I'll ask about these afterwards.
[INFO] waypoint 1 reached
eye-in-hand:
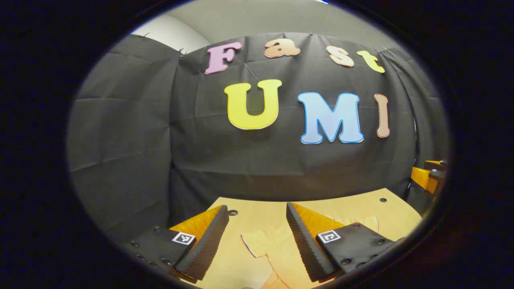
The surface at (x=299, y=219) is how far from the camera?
approx. 99 mm
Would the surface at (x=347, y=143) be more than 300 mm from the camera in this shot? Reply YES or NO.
YES
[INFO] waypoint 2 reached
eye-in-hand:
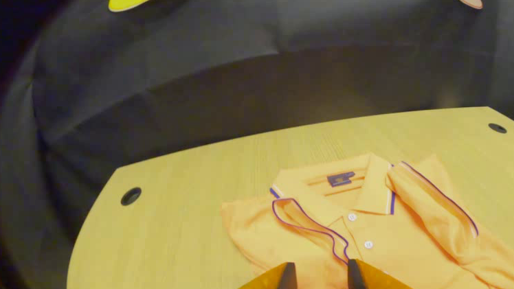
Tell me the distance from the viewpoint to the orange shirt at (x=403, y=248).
approx. 170 mm
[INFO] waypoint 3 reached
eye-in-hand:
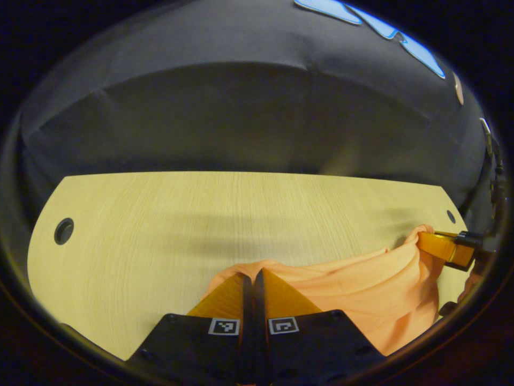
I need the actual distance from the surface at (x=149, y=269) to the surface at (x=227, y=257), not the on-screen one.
approx. 98 mm
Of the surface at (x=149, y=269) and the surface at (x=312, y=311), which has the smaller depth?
the surface at (x=312, y=311)
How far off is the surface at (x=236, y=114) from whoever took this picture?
approx. 231 mm
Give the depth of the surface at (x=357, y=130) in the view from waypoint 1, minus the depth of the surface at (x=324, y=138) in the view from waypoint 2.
187 mm
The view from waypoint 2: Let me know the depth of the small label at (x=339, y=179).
approx. 308 mm
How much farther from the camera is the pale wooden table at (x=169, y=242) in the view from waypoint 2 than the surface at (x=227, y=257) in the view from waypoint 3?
109 mm
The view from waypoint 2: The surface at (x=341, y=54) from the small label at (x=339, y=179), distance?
approx. 342 mm
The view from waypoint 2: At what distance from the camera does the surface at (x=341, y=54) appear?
approx. 451 mm
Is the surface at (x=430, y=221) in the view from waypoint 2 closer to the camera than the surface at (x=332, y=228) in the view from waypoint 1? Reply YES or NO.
NO
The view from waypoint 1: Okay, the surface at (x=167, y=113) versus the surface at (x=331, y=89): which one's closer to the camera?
the surface at (x=331, y=89)
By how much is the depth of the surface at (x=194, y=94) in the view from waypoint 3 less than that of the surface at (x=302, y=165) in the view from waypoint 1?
524 mm
